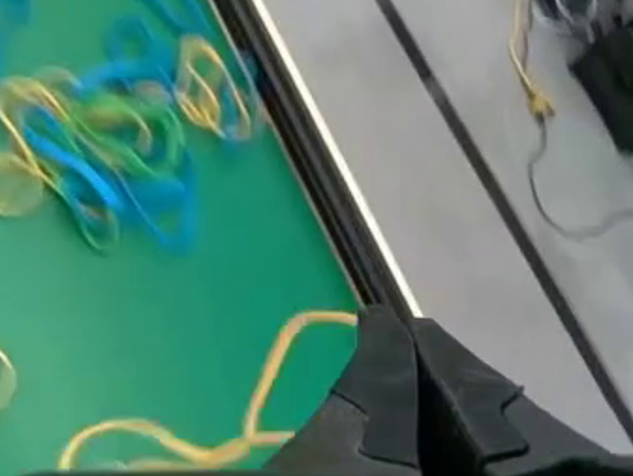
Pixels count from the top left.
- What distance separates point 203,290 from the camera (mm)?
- Its depth is about 368 millimeters.
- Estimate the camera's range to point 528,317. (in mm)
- It's roughly 1755 millimeters from the lens.
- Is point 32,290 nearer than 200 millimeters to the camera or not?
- nope
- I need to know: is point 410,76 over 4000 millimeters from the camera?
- nope
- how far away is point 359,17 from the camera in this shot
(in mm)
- Somewhere near 1941 millimeters.
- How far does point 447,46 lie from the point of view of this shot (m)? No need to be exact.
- About 2.13 meters from the camera.
